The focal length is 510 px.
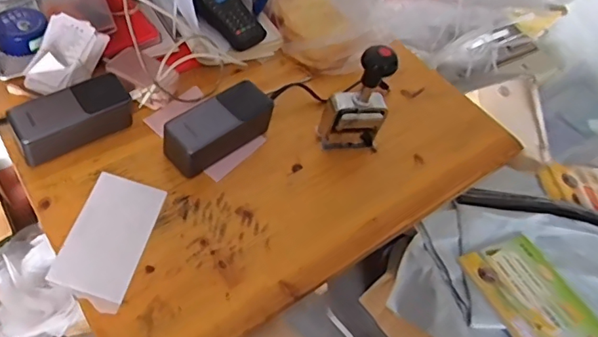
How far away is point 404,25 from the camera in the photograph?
1.028 m

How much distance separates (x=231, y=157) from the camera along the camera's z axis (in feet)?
1.936

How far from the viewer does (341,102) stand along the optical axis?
592mm

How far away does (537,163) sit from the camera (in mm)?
1078

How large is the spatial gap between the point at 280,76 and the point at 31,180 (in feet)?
1.195

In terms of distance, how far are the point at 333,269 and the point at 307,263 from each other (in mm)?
28

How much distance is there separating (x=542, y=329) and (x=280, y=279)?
0.518 m

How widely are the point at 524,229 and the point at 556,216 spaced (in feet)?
0.227

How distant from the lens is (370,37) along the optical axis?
2.120ft

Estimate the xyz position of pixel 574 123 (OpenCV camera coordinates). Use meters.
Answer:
(0.617, -0.109, 1.280)

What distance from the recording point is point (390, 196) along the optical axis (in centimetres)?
61.0

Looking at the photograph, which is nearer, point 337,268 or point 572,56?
point 337,268

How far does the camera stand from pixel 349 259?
548 mm

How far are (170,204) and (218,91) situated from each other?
0.612 ft

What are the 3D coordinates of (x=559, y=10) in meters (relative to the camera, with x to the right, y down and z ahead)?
(0.622, -0.392, 1.332)

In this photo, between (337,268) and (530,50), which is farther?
(530,50)

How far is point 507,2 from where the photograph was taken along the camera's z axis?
1308 mm

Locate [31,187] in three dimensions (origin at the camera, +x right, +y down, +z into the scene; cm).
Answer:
(-28.6, 2.1, 50.3)

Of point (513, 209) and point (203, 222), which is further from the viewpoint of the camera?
point (513, 209)

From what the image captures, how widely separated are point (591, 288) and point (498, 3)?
71.1 centimetres

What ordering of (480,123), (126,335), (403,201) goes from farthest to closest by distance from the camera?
(480,123)
(403,201)
(126,335)

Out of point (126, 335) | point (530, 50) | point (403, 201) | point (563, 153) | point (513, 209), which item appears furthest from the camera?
point (563, 153)

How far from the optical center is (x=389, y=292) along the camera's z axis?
0.892 m
